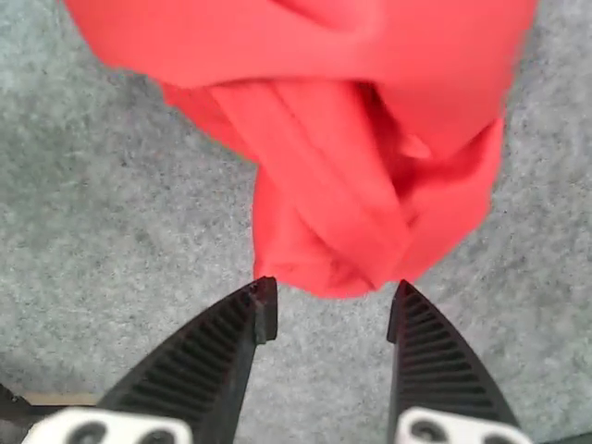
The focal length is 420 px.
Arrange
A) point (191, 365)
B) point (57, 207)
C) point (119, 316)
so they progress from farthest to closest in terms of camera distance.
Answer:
point (119, 316) → point (57, 207) → point (191, 365)

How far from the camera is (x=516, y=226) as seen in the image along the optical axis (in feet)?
0.661

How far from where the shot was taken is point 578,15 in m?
0.166

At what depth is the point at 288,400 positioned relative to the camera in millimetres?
246

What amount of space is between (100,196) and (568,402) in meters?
0.283

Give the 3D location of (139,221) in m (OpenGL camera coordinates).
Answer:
(-0.079, 0.001, -0.199)

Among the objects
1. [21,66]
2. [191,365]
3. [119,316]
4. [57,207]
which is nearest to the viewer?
[191,365]

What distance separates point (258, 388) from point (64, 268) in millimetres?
123

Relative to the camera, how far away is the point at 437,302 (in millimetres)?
218

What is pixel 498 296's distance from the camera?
21.7cm

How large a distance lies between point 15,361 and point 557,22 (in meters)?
0.315

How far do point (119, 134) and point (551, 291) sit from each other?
224 mm

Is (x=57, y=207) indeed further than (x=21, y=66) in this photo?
Yes

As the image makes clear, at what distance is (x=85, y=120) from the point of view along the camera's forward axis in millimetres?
181

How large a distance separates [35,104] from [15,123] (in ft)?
0.045

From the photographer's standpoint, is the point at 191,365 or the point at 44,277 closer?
the point at 191,365

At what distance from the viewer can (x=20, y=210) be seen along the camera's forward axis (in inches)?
7.75

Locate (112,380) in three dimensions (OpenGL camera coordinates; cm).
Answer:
(-11.1, -9.1, -24.0)

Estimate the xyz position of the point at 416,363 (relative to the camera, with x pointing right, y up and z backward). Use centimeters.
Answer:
(2.5, -3.1, -9.4)

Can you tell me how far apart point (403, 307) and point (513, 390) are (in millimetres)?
173

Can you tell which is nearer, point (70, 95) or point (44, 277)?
point (70, 95)

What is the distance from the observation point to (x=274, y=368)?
23.6cm

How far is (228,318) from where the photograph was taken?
112 millimetres
